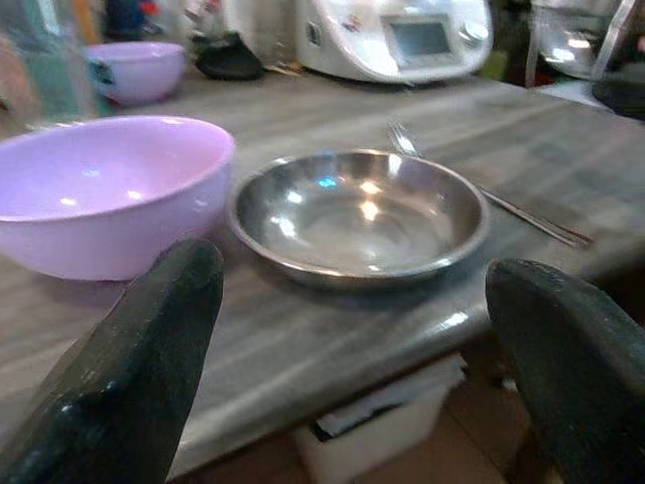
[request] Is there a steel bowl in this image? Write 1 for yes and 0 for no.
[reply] 1
